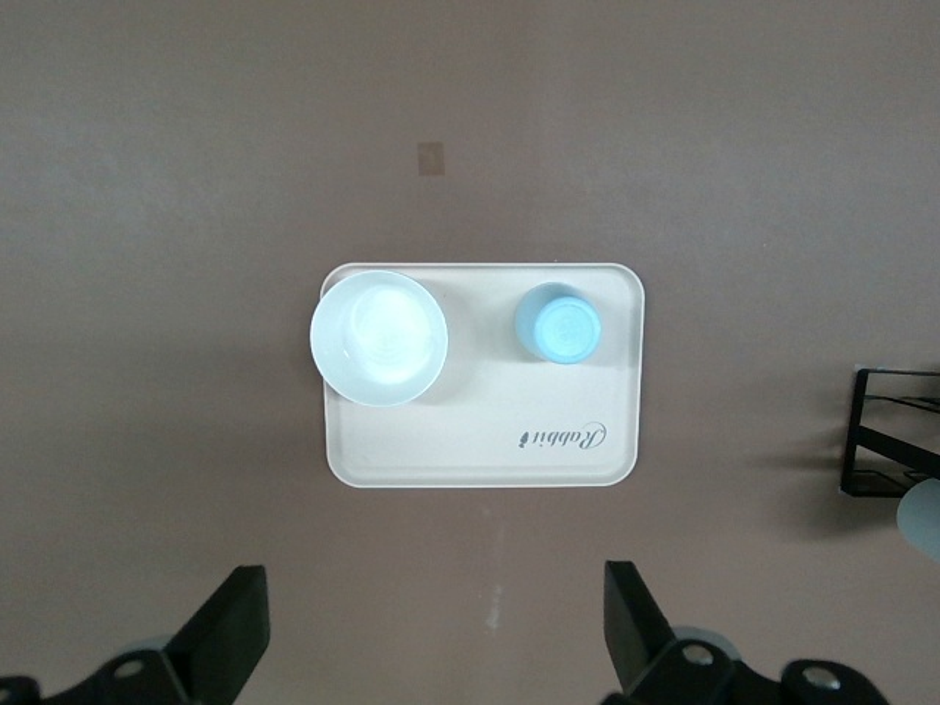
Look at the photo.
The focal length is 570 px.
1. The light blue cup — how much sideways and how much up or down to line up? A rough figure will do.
75 mm to the right, then 65 mm up
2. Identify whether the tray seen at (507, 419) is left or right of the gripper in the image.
Right
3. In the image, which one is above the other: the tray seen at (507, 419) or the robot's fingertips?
The tray seen at (507, 419)
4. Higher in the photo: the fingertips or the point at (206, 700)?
The fingertips
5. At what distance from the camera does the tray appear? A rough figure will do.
About 563 mm
